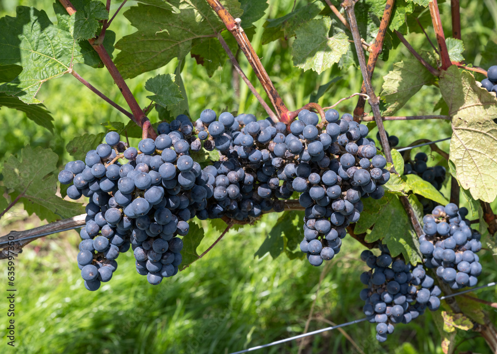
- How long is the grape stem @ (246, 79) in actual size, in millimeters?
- Approximately 89 mm
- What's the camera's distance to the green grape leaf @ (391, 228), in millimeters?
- Approximately 530 mm
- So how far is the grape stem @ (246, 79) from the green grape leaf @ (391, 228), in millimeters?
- Approximately 185 mm
